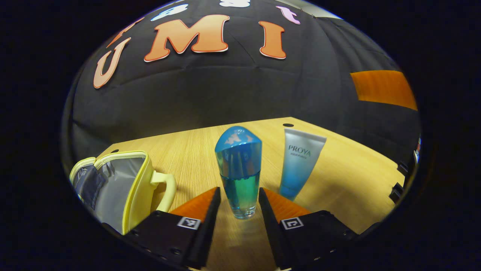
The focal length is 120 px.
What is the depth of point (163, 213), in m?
0.06
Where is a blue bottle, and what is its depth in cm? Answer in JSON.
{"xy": [238, 169], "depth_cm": 9.3}
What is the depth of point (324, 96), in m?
0.62
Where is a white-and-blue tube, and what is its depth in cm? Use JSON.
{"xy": [300, 162], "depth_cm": 12.2}
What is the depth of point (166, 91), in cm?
38.6
